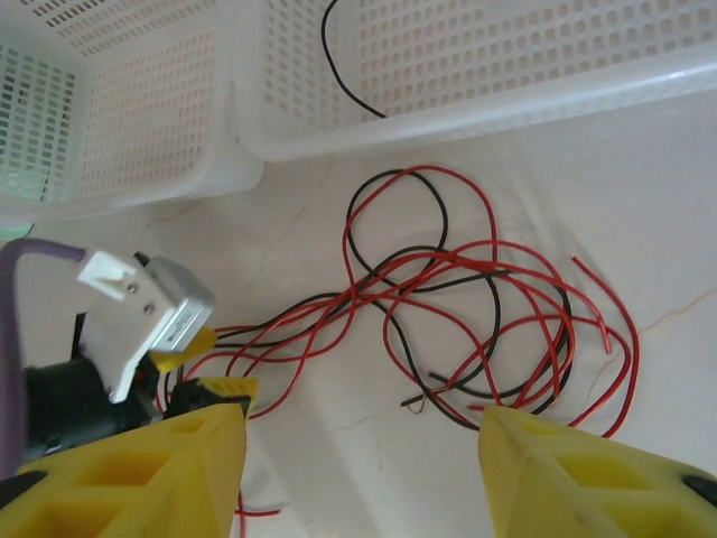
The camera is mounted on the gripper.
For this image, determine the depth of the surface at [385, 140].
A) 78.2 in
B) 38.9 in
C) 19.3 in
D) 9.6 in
D
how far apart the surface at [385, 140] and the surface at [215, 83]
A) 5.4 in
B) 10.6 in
A
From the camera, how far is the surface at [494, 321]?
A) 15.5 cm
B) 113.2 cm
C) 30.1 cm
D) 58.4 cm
C
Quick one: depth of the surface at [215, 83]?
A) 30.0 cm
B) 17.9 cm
A
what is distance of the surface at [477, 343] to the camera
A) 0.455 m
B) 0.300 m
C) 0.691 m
B
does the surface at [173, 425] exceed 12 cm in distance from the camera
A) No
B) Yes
A
